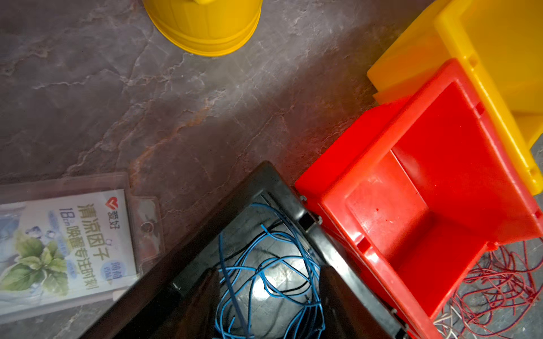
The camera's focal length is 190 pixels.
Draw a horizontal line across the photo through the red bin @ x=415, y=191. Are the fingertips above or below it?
below
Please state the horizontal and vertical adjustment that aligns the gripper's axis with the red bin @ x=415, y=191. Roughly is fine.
156 mm right / 25 mm down
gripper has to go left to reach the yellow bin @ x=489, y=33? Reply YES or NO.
NO
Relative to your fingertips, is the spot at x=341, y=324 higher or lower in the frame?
lower
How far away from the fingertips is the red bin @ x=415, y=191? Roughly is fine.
192 mm
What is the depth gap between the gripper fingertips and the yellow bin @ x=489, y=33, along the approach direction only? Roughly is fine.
147 mm
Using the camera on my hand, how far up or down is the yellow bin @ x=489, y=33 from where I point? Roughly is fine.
113 mm up
